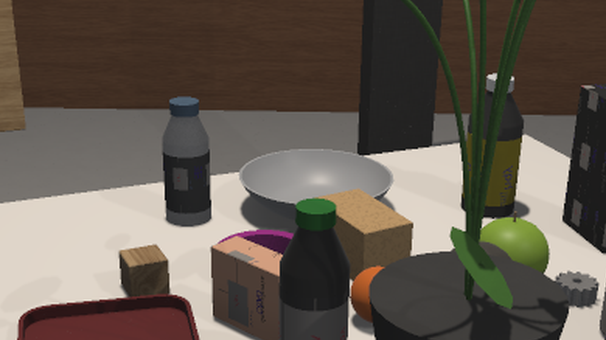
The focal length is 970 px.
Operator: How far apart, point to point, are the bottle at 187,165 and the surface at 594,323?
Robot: 0.445 m
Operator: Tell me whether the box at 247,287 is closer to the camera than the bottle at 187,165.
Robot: Yes
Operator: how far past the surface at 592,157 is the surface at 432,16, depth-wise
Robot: 1.389 m
